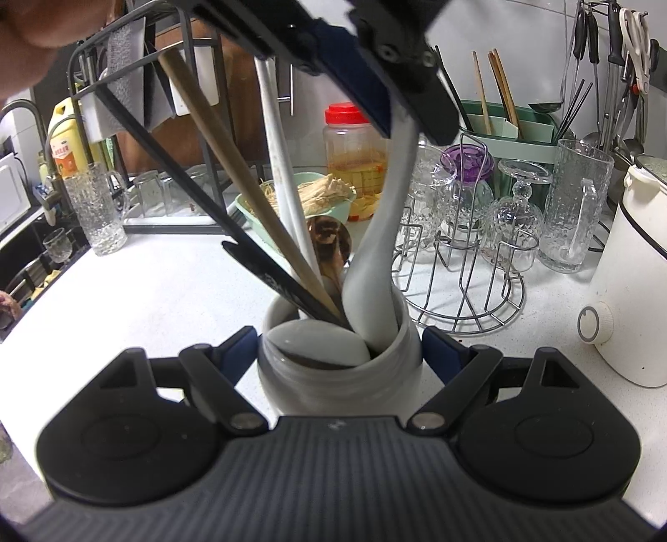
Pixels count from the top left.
deeper object, the spot at (375, 373) vs the counter at (159, 288) ... The counter at (159, 288)
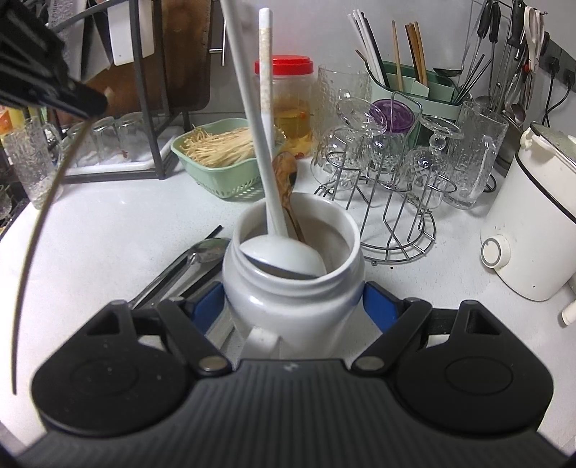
deeper object, the white ladle at (281, 248) vs the spot at (394, 138) ... The spot at (394, 138)
